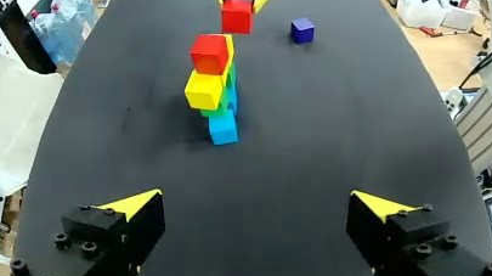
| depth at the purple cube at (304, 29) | 402 millimetres. |
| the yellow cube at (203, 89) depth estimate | 256 millimetres. |
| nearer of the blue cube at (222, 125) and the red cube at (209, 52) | The red cube. |
